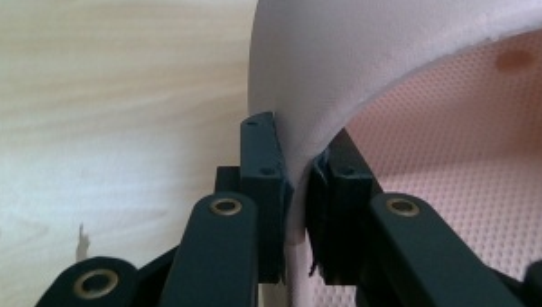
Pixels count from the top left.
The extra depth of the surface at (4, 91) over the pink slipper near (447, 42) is 6.8 inches.
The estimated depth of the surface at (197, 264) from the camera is 2.4 inches.
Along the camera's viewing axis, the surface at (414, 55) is 3.0 inches out.
